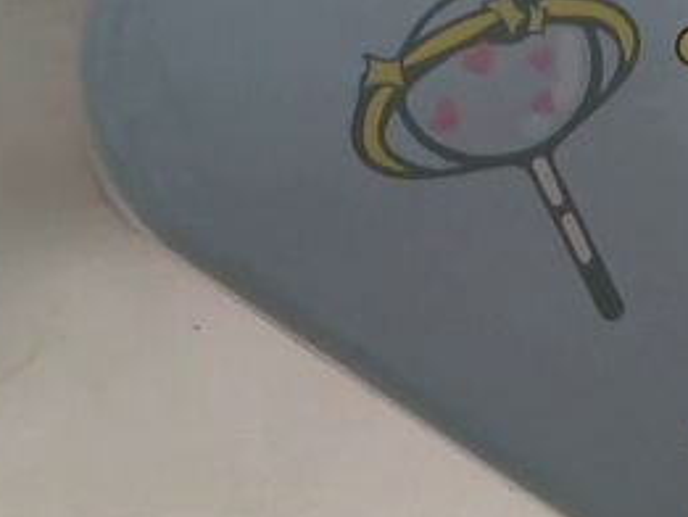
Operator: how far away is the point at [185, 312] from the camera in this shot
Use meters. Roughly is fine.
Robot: 0.14 m
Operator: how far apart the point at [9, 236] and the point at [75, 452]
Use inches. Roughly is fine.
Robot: 1 in
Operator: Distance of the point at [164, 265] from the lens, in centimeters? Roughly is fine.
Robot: 14 cm
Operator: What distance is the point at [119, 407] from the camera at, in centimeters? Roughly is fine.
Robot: 14 cm
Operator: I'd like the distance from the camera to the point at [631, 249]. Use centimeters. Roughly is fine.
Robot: 9 cm
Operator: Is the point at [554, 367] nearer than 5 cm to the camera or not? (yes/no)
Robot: no
